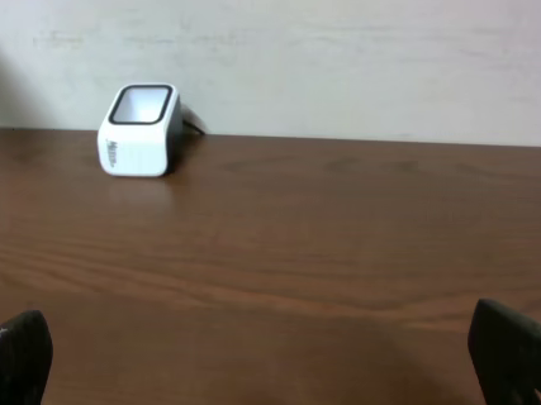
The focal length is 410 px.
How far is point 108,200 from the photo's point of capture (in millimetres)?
463

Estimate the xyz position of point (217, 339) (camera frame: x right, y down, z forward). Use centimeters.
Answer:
(-3.9, 9.9, 29.8)

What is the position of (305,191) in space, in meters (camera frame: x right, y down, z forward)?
(0.040, -0.012, 0.472)

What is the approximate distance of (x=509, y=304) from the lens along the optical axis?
1.061 ft

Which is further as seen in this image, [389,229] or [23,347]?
[389,229]

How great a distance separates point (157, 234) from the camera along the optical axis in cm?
40.7

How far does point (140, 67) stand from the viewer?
58.0 centimetres

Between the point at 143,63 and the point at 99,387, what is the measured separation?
45.1 centimetres

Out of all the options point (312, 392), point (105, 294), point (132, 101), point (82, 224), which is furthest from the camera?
point (132, 101)

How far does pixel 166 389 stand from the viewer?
0.869 ft

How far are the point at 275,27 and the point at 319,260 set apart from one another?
0.321m

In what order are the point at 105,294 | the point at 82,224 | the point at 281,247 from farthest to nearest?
the point at 82,224 > the point at 281,247 > the point at 105,294

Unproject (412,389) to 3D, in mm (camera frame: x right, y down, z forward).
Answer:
(89, 118, 264)

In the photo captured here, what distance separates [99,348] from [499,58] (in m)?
0.541

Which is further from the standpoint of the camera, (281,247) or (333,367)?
(281,247)

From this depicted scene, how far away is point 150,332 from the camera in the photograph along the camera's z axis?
12.01 inches

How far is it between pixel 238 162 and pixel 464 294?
31.0 centimetres

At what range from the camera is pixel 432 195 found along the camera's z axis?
461 millimetres

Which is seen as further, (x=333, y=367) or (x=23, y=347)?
(x=333, y=367)

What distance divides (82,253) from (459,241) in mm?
355

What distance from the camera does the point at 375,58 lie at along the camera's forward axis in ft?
1.744

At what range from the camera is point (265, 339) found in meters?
0.297

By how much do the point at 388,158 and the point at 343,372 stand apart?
33.2 centimetres
